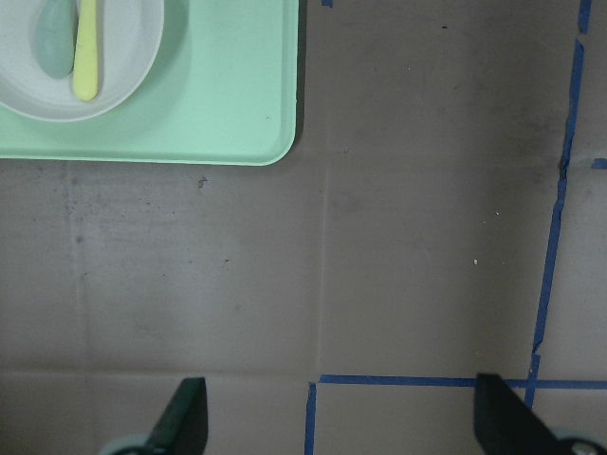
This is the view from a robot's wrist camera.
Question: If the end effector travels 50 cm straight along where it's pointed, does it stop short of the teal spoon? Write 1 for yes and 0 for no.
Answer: 0

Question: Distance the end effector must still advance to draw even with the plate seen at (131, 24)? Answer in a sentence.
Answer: Measured along the approach axis, the fingertips are short of the plate seen at (131, 24) by 25.6 cm.

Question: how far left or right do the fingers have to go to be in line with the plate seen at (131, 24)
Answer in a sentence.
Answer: The lateral move that lines the hand up with the plate seen at (131, 24) is 17.1 cm left.

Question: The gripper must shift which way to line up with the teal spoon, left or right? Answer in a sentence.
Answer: For alignment with the teal spoon, the direction of travel is left.

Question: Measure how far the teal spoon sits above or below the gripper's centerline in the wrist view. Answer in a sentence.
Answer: In the wrist camera image, the vertical offset of the teal spoon from the gripper's pointing line is 21.0 cm up.

